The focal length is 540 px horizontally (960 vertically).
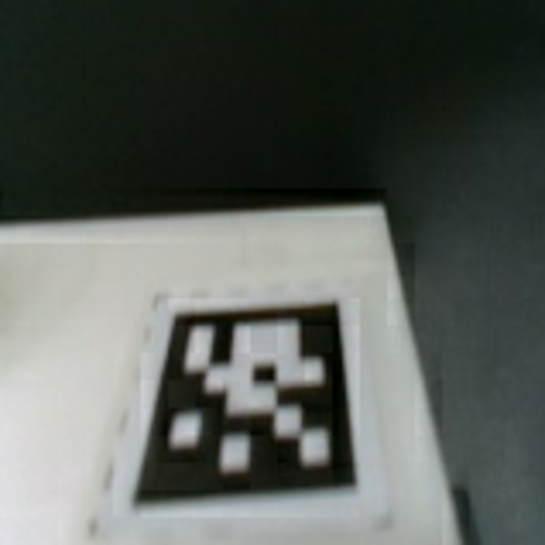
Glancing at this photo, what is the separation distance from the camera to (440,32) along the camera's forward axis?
8.5 cm

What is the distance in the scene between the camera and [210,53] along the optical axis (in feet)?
0.280

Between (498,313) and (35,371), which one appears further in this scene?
(498,313)

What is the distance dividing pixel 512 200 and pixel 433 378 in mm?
23

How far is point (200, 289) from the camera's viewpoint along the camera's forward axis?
0.077 m

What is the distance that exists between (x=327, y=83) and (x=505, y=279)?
1.52 inches

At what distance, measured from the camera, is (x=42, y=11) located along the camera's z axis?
8.4cm

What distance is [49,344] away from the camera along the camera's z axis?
0.236ft

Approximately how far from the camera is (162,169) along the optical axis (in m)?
0.090

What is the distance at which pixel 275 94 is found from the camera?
87mm

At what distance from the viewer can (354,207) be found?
90mm

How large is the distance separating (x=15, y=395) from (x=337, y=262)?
43mm

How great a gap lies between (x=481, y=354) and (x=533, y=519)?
2.5 centimetres

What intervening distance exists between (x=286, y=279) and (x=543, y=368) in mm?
54

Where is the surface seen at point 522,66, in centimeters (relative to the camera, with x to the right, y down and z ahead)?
(4.1, -1.9, 8.6)

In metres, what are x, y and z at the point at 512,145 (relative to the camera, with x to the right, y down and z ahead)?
(0.041, -0.012, 0.089)

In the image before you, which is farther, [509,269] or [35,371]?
[509,269]

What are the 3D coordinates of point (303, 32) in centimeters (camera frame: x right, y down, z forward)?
(0.5, -2.1, 8.5)

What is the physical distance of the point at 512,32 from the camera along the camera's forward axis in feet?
0.279
